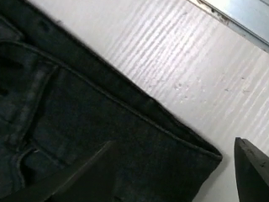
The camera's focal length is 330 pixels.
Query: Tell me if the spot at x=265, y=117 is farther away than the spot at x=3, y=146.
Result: No.
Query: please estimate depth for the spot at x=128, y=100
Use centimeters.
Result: 21 cm.
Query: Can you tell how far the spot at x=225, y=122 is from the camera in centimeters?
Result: 20 cm.
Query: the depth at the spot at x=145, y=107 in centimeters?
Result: 21 cm.
